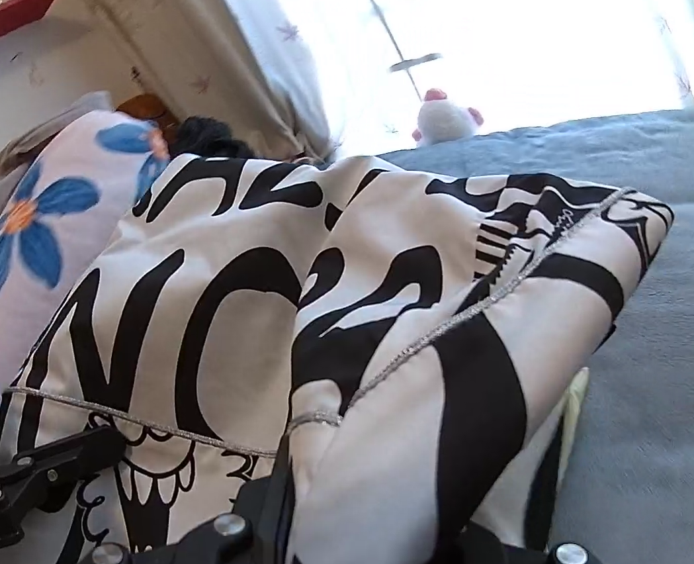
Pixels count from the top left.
- Does the point at [92, 237] or the point at [391, 153] sit farther from the camera?
- the point at [391, 153]
- Can you tell how far the point at [198, 30] is from the camera?
- 87.4 centimetres
- Checking: how far is the point at [236, 98] from my camera right now?
- 99.9 centimetres
- what depth is the point at [665, 504] at
- 18.9 centimetres
- From the camera's viewpoint, is the point at [515, 42] closer in than the point at [403, 71]? Return a boolean.
- true
